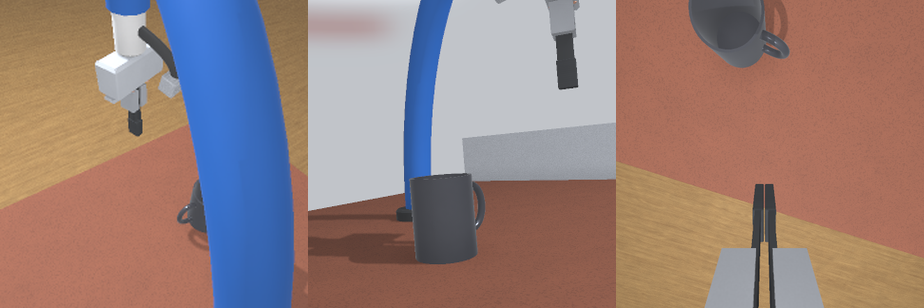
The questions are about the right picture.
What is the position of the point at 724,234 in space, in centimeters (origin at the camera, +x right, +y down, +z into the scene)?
(-32.0, 55.7, 127.8)

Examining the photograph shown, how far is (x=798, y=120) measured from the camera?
0.31 metres

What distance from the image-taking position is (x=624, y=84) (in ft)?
0.95

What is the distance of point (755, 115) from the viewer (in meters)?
0.30

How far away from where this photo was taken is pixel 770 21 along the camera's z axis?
266 millimetres

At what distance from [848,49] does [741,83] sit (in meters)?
0.17

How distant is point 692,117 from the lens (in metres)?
0.30

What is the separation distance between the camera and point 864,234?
370 mm

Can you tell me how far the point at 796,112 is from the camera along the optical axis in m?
0.30

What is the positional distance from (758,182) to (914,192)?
0.925ft

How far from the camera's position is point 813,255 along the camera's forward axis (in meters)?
1.33

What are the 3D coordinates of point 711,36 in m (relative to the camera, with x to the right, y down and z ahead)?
(-0.078, -0.155, 0.240)

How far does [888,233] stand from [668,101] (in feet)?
1.54

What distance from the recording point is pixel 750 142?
317 mm

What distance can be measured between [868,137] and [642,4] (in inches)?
15.76

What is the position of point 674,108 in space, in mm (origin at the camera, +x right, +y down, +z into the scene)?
(-159, -76, 301)
